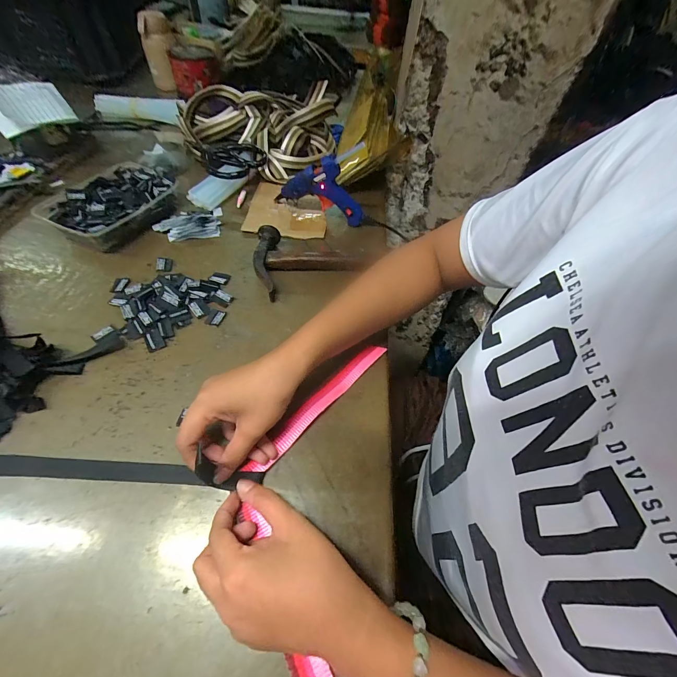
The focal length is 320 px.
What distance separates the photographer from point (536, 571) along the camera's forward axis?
0.537 feet

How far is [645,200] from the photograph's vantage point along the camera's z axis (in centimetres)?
17.9

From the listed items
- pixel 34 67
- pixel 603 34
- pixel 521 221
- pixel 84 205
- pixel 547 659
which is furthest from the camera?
pixel 34 67

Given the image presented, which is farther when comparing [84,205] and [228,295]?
[84,205]

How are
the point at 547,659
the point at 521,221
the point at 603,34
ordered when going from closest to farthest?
1. the point at 547,659
2. the point at 521,221
3. the point at 603,34

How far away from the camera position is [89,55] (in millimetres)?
759

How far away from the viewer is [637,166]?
186mm

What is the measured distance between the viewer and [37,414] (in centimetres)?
30.3

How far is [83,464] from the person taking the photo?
0.918ft

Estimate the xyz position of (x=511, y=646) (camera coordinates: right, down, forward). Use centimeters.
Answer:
(9.6, 17.2, 17.6)

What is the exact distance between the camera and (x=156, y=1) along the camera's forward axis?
3.382 ft

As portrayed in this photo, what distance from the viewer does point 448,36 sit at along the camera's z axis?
388 millimetres

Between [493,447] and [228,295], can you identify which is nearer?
[493,447]

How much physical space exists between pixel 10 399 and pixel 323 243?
1.311 feet

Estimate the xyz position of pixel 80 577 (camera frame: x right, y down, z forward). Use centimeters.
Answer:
(-19.5, 18.0, 23.8)

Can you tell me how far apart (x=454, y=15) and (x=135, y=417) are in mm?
547

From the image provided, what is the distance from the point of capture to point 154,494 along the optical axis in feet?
0.89

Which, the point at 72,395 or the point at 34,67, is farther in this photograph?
the point at 34,67

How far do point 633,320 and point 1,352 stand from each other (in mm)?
506

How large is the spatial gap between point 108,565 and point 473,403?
12.02 inches

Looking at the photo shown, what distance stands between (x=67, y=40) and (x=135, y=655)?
45.69 inches

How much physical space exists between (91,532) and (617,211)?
439mm

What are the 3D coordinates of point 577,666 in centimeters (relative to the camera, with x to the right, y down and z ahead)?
(10.8, 14.8, 14.3)
